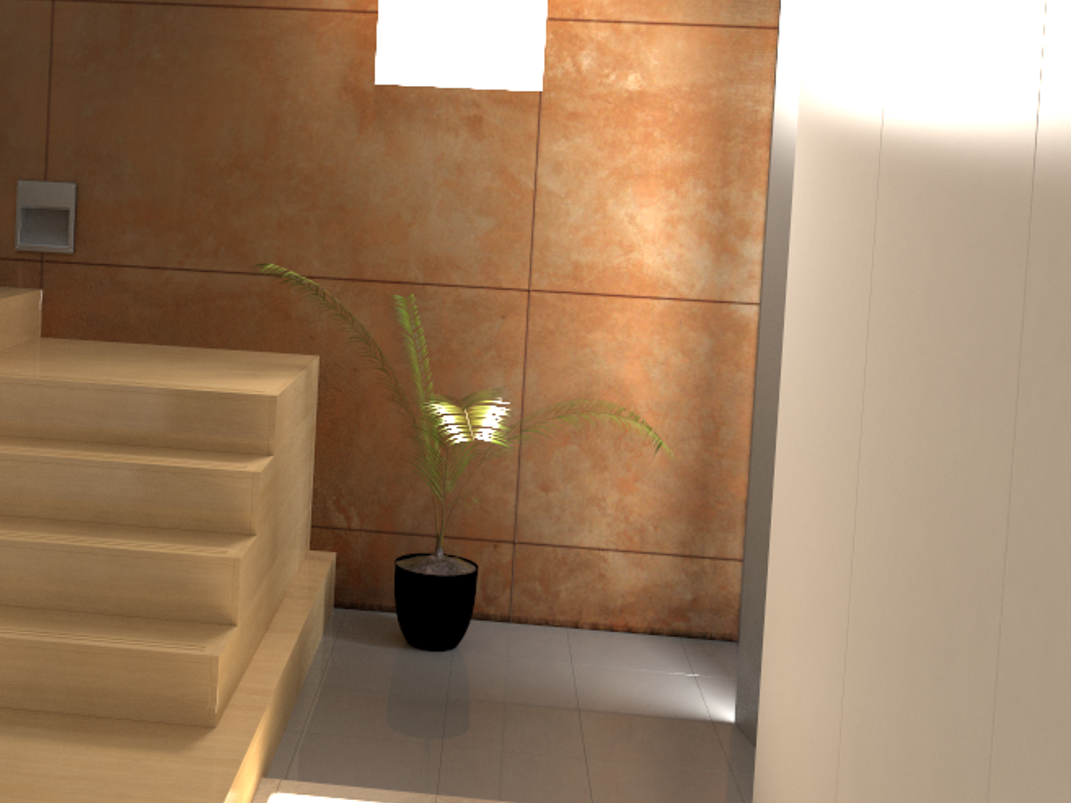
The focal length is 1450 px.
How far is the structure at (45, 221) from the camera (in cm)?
540.8
